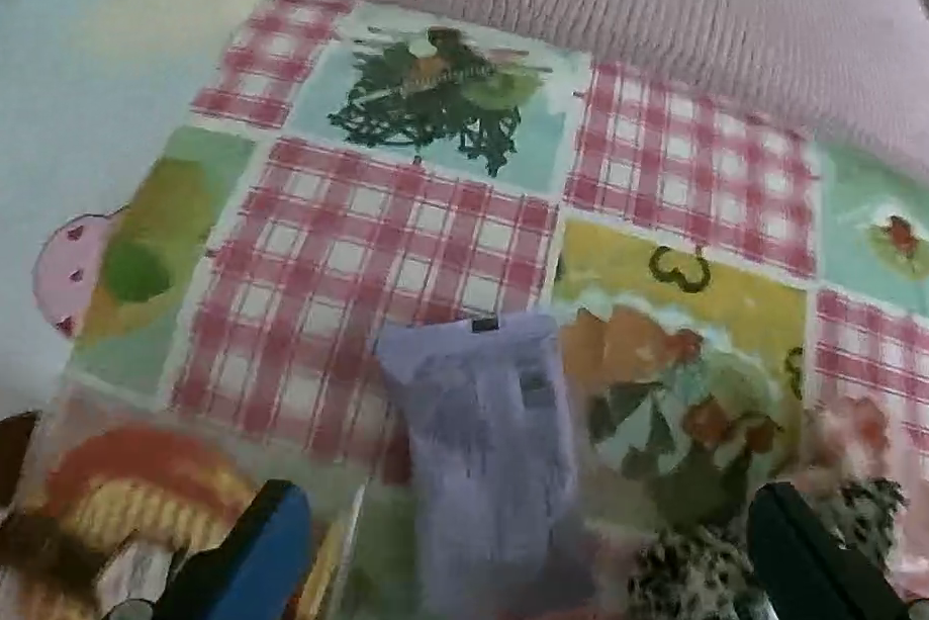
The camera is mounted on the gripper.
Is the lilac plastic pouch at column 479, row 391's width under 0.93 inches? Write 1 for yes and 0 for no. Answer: 0
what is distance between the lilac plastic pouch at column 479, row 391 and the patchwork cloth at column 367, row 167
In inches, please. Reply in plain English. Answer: Measured in 3D, the distance from the lilac plastic pouch at column 479, row 391 to the patchwork cloth at column 367, row 167 is 4.2 inches.
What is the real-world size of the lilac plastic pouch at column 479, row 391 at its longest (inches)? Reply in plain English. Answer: Along its longest axis, the lilac plastic pouch at column 479, row 391 measures 3.8 inches.
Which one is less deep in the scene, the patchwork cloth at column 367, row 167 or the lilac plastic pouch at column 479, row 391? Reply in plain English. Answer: Looking at the patchwork cloth at column 367, row 167 and the lilac plastic pouch at column 479, row 391, the camera sits closer to the lilac plastic pouch.
